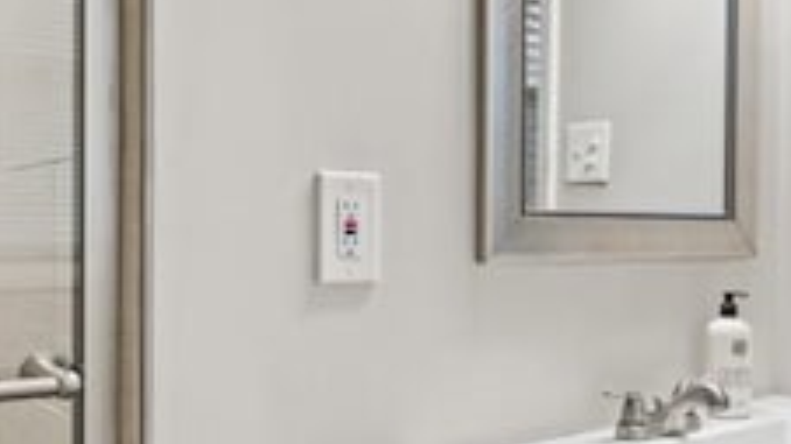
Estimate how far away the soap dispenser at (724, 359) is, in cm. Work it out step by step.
Endpoints: (728, 290), (728, 414)
Physical size ≈ 18.5 cm
Size in pixels = 414 - 290 = 124 px
Focal length ≈ 1040 px
Depth = focal length × physical size / size in pixels = 1040 × 18.5 / 124 = 155.2 cm
